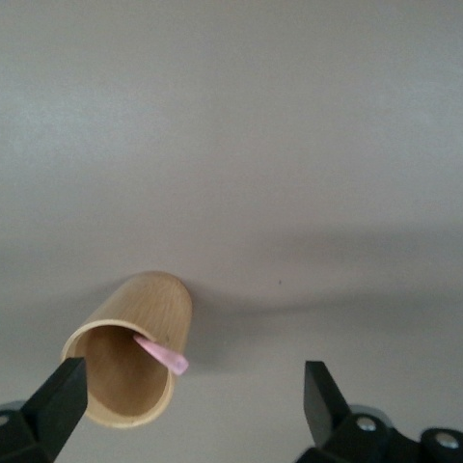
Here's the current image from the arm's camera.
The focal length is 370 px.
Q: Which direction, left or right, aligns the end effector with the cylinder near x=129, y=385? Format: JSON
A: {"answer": "left"}
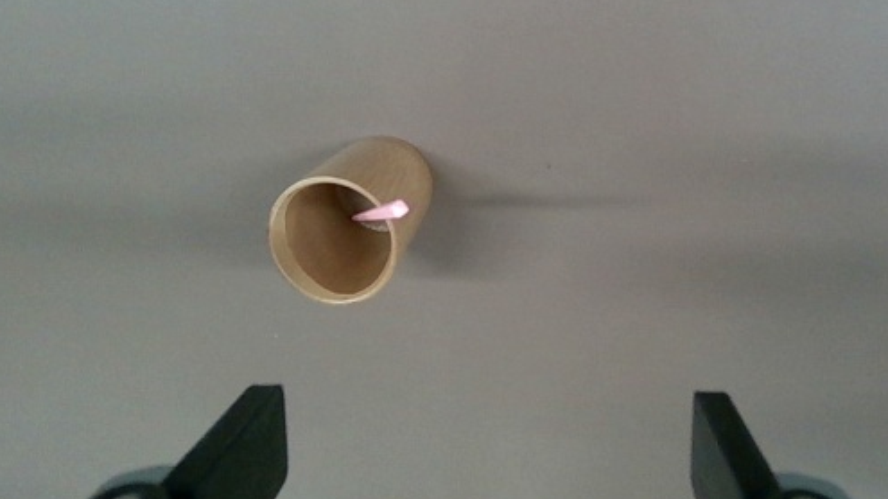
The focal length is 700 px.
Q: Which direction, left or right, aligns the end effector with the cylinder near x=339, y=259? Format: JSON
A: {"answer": "left"}
